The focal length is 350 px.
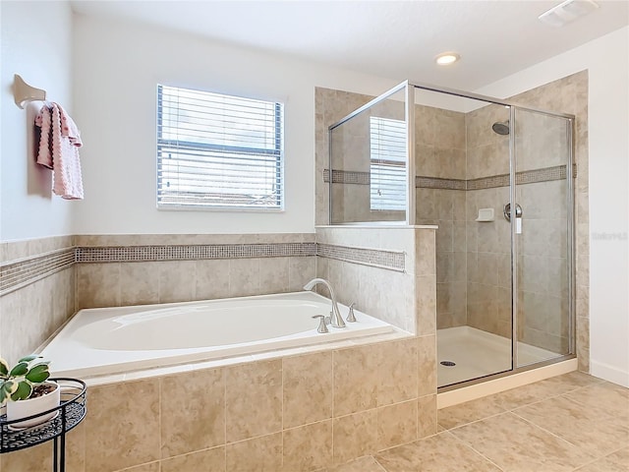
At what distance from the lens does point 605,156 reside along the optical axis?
253 cm

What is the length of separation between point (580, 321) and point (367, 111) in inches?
90.2

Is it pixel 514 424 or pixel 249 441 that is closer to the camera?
pixel 249 441

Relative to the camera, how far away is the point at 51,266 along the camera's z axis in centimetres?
180

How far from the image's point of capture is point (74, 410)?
113 centimetres

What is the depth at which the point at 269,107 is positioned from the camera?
9.35 feet

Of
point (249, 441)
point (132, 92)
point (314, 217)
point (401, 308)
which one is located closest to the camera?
point (249, 441)

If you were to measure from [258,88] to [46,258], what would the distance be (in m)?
1.88

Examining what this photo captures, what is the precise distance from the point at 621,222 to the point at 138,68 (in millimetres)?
3522

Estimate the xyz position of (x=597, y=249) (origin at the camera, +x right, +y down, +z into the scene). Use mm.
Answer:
(2080, 98, 2586)

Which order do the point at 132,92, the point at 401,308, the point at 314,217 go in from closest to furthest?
the point at 401,308 → the point at 132,92 → the point at 314,217

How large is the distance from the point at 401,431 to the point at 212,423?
988mm

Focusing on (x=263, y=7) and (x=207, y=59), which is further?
(x=207, y=59)

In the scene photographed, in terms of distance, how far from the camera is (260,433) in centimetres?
154

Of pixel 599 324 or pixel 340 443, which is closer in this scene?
pixel 340 443

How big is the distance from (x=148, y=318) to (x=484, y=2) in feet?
9.34

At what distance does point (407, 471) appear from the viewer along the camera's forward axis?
162 centimetres

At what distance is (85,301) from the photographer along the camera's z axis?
2344mm

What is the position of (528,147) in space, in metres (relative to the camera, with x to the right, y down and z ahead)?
(1.64, -0.68, 2.70)

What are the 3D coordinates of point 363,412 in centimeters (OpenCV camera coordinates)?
(24, 88, 175)

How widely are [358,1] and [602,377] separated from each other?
3.09 metres

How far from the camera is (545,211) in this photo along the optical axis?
2.74 meters

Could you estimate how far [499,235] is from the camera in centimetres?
286
